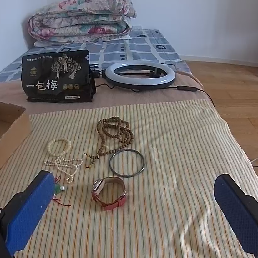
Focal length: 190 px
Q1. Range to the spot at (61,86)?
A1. ~540 millimetres

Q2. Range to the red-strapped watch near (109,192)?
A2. ~328 millimetres

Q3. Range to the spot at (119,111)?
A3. ~515 millimetres

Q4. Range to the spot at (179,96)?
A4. ~580 millimetres

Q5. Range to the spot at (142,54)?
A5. ~962 millimetres

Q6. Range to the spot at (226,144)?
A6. ~410 millimetres

